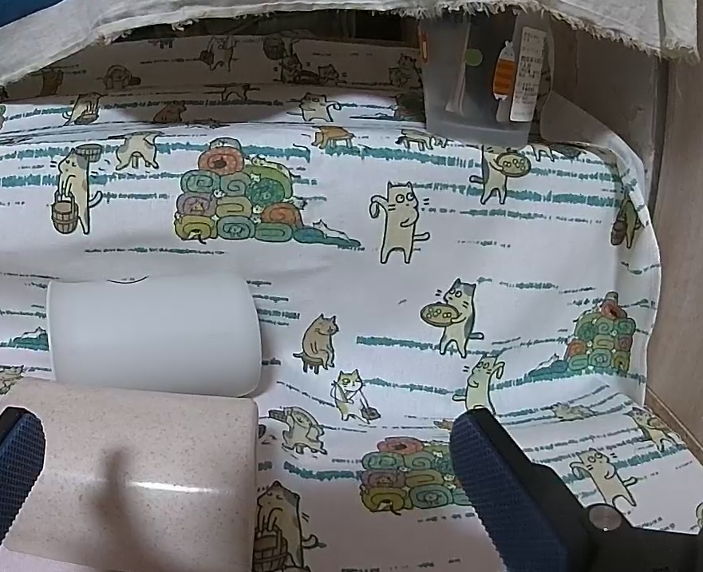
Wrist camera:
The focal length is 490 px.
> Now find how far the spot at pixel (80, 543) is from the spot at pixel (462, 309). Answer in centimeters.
Straight line: 26.8 cm.
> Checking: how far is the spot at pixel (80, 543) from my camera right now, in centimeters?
The spot at pixel (80, 543) sits about 14.2 cm away.
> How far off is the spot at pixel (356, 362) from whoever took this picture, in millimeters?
Depth: 338 mm.
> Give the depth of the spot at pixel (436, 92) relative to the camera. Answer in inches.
About 11.7 in.
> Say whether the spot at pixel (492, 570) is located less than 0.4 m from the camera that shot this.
Yep.
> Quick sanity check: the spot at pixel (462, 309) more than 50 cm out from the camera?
Nope.
